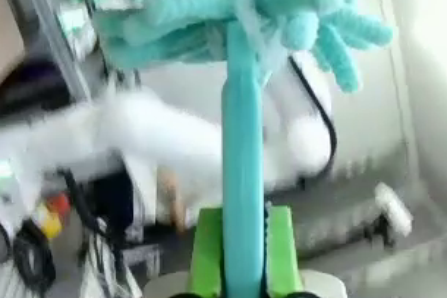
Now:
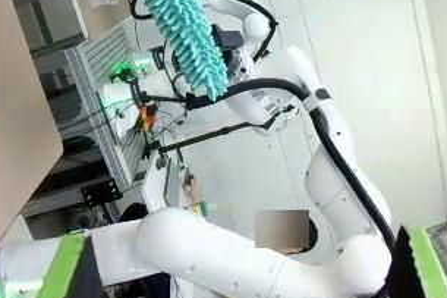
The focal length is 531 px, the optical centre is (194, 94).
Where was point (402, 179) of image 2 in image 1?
[359, 103]
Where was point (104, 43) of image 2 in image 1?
out of view
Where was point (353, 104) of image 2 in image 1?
hidden
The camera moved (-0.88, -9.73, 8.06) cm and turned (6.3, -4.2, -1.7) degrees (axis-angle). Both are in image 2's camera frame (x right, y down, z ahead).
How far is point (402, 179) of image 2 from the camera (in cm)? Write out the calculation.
Same point in image 1: (359, 103)
Lens distortion: too large to triangulate
Depth ≈ 377.6 cm
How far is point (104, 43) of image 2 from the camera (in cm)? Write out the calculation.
Same point in image 1: out of view, so can't triangulate
Depth ≈ 230.5 cm
